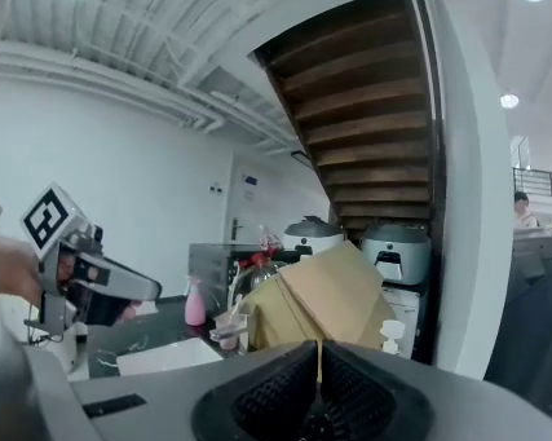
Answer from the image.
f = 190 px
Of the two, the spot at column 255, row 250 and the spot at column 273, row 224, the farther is the spot at column 273, row 224.
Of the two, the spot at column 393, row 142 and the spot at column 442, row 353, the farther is the spot at column 393, row 142.
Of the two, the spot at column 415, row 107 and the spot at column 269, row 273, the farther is the spot at column 415, row 107.
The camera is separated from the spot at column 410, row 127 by 1.3 m.
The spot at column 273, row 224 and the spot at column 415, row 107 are 2.8 m apart.
